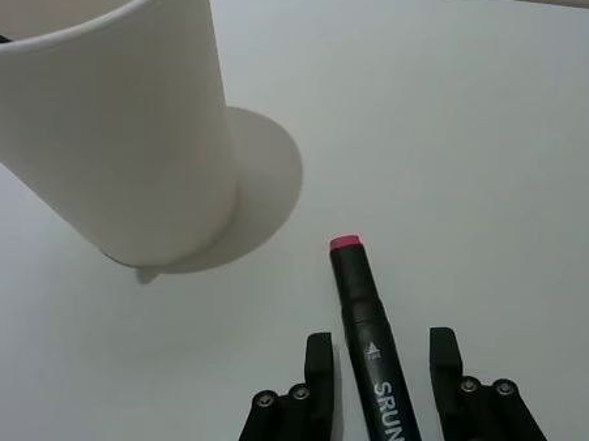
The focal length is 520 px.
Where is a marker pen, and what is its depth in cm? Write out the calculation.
Position in the image: (380, 382)
Endpoints: (350, 353), (393, 342)
Apparent size = √((393 - 350)² + (353 - 342)²) = 44 px
Real size ≈ 1.5 cm
Depth = focal length × real size / apparent size = 520 × 1.5 / 44 = 17.7 cm
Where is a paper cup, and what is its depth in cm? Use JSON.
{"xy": [99, 106], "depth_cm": 12.6}
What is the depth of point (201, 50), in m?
0.15
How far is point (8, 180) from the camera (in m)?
0.23
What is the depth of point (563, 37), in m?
0.29
